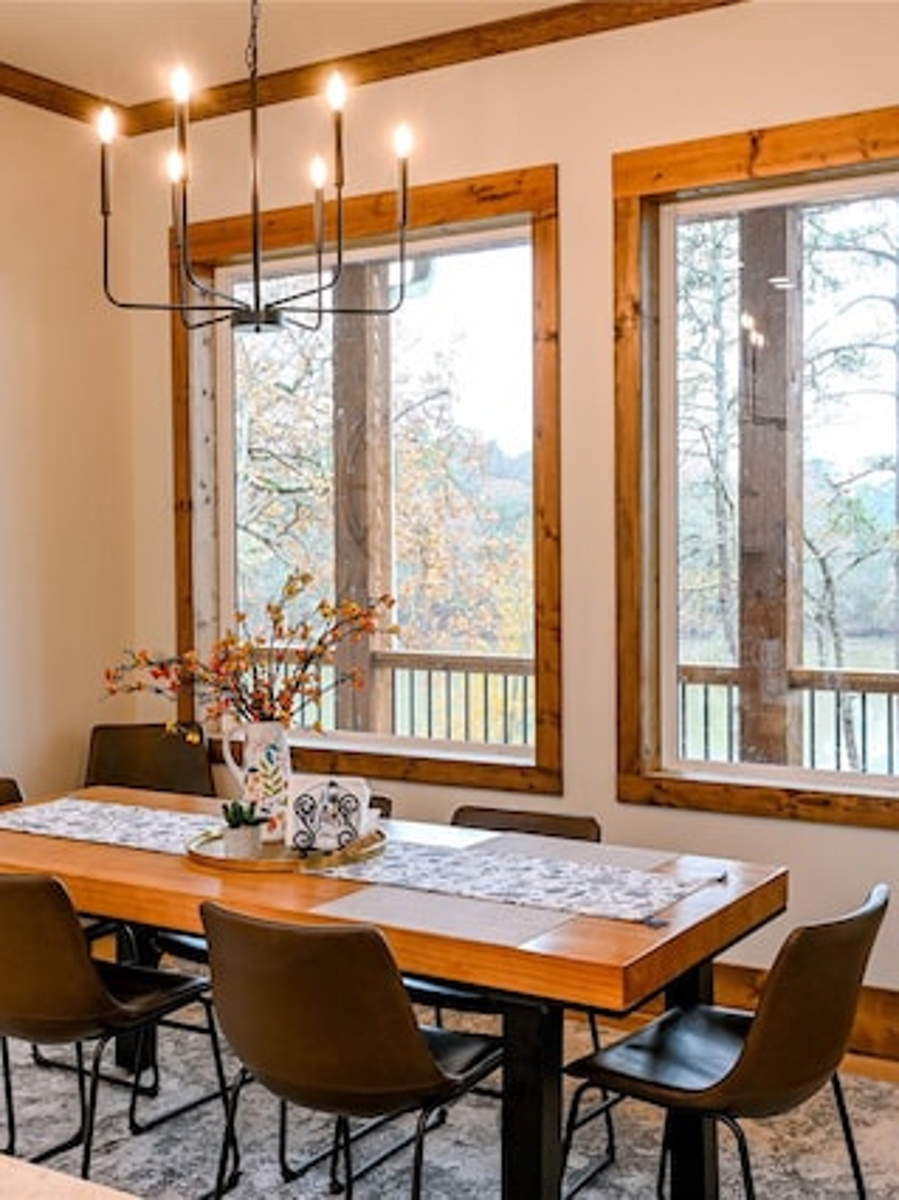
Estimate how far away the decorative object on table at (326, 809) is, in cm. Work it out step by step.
Endpoints: (286, 817), (378, 817)
True size ≈ 19.4 cm
Size in the image = 378 − 286 = 92 px
Focal length ≈ 1410 px
Depth = focal length × true size / size in the image = 1410 × 19.4 / 92 = 297.3 cm
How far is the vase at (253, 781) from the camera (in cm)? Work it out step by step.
Endpoints: (254, 721), (267, 841)
True size ≈ 26.1 cm
Size in the image = √((267 − 254)² + (841 − 721)²) = 121 px
Depth = focal length × true size / size in the image = 1410 × 26.1 / 121 = 304.1 cm
